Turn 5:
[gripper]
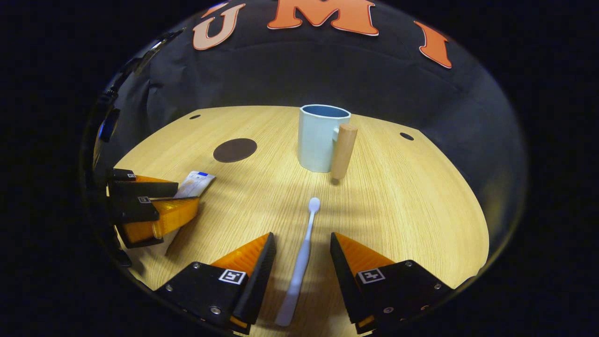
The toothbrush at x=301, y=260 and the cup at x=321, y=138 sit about 6.7 inches from each other.
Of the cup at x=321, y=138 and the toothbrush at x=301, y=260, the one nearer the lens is the toothbrush.
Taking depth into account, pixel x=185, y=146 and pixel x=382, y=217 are 18.2 inches apart.
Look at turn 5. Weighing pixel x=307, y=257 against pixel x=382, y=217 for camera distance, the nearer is pixel x=307, y=257.
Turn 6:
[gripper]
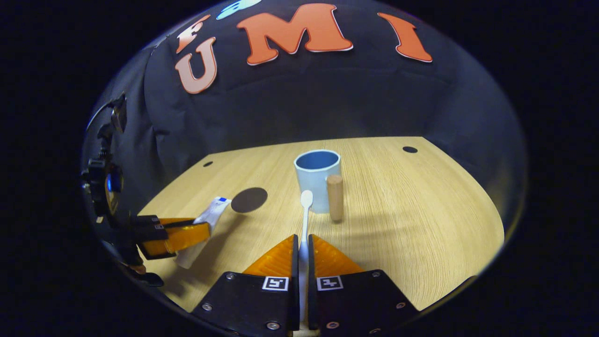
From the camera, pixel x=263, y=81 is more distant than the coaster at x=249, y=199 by 4.1 inches.
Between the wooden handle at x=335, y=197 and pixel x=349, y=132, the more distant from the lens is pixel x=349, y=132.
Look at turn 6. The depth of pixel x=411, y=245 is 6.6 inches.
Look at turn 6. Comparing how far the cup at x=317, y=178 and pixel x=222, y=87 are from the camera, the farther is pixel x=222, y=87.
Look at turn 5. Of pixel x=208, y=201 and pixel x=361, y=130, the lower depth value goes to pixel x=208, y=201.
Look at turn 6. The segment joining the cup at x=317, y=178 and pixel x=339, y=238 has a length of 4.4 inches.
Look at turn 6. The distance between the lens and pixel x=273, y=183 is 15.1 inches.
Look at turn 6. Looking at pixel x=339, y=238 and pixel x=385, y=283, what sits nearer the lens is pixel x=385, y=283.
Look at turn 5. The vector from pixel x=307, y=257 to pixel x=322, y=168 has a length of 6.1 inches.
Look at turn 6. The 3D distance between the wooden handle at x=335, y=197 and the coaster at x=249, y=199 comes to 8.3 inches.
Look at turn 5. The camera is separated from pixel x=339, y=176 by 8.1 inches.
